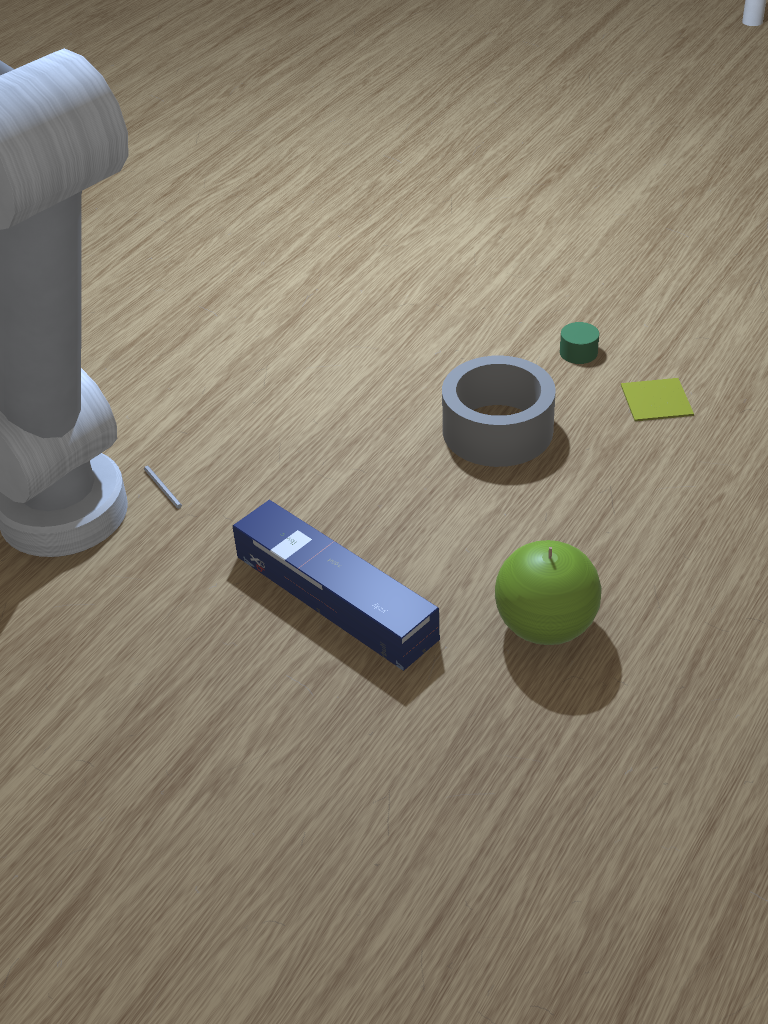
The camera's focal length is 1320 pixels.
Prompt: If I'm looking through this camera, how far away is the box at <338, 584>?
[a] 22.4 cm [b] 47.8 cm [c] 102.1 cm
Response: [c]

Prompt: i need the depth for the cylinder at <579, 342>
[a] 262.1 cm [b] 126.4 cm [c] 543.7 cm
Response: [b]

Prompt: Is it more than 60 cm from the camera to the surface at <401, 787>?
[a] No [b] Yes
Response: [b]

